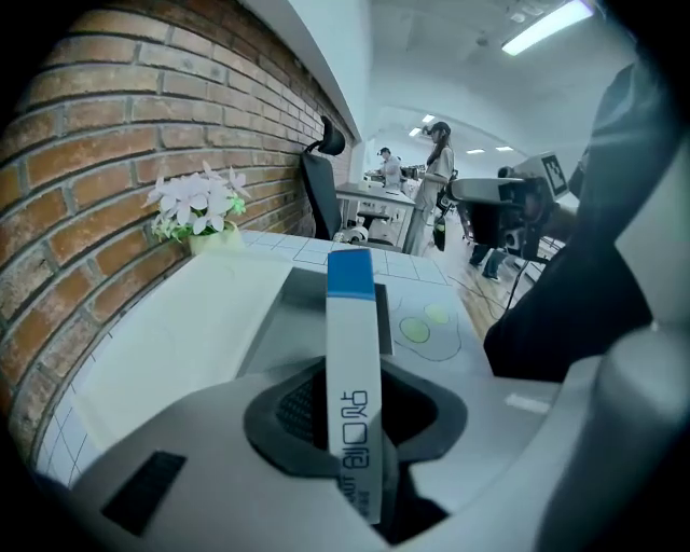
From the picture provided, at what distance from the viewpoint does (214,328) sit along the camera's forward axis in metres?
0.113

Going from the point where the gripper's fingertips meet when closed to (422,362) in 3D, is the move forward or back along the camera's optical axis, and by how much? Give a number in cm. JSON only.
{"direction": "forward", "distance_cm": 7.2}

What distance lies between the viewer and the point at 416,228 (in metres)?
1.598

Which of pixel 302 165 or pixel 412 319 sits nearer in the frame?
pixel 412 319

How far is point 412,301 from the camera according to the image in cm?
27.6

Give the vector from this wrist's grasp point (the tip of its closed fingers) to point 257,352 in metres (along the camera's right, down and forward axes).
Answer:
(-0.109, 0.033, 0.051)

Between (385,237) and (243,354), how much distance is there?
105.21 inches

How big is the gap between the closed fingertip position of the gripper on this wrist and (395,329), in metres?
0.132

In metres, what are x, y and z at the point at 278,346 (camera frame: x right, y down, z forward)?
(-0.079, 0.083, 0.174)

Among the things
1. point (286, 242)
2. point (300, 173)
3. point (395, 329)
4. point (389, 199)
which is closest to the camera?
point (395, 329)

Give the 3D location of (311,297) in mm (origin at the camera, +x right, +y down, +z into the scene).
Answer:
(-50, 30, 225)

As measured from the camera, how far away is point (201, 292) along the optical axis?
138mm

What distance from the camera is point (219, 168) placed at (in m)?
0.319

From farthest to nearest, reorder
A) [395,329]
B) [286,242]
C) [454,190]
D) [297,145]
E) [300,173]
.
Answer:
[300,173] > [297,145] > [286,242] > [395,329] > [454,190]

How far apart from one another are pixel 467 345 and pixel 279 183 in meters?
0.815

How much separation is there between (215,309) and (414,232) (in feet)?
5.904

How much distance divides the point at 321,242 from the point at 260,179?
1.177 feet

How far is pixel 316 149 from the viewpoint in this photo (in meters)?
0.848

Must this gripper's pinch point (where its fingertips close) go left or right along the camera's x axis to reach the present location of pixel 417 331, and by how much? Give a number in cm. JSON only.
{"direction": "right", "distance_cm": 9.7}

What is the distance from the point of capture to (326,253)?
379 mm

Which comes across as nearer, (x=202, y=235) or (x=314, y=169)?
(x=202, y=235)

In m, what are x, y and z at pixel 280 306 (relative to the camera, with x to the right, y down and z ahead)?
(-0.092, 0.044, 0.218)

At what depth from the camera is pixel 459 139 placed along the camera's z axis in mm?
3069

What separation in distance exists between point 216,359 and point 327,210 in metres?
0.834

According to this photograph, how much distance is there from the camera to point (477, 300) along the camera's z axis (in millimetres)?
1566

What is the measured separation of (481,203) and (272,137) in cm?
70.2

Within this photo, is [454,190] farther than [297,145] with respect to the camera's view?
No
